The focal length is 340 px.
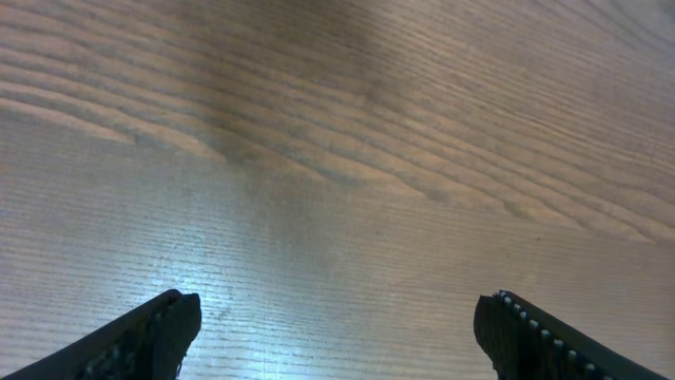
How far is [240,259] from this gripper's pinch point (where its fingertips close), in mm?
167

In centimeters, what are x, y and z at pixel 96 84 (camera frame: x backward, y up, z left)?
(-21.4, 6.7, 15.4)

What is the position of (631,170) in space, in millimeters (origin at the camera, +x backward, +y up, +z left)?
(-353, 21, -303)

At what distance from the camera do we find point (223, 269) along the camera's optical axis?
243 mm

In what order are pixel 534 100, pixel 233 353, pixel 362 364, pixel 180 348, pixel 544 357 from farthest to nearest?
pixel 534 100 > pixel 362 364 > pixel 233 353 > pixel 180 348 > pixel 544 357

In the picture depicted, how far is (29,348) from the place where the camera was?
0.700 ft

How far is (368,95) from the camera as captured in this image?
26.6 centimetres

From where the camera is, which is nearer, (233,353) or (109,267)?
(109,267)

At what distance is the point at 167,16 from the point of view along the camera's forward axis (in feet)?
0.73

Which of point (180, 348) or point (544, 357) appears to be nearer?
point (544, 357)

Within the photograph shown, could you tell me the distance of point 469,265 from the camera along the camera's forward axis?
11.93 inches

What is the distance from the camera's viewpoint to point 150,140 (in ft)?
0.74

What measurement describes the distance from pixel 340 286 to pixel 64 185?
0.20 metres

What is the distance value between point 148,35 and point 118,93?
4.2 cm

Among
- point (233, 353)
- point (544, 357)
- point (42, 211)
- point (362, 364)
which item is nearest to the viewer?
point (544, 357)

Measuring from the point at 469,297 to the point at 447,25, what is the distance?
23.4 centimetres

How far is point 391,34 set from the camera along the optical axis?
0.27m

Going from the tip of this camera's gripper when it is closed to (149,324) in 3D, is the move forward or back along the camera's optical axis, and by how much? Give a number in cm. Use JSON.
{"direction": "back", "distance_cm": 1.9}

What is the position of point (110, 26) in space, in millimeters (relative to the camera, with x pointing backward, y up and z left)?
(-214, 104, 145)

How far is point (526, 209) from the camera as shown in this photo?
1.041ft

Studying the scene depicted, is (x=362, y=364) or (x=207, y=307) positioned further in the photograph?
(x=362, y=364)

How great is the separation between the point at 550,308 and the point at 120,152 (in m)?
0.39

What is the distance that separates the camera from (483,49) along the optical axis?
0.29 metres

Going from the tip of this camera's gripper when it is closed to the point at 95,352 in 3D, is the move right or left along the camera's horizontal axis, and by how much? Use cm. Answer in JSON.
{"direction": "left", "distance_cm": 4.3}

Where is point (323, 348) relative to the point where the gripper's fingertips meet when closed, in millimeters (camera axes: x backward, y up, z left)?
(-173, -90, 12)

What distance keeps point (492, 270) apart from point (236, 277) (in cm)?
22.2

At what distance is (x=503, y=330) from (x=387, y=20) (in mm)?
246
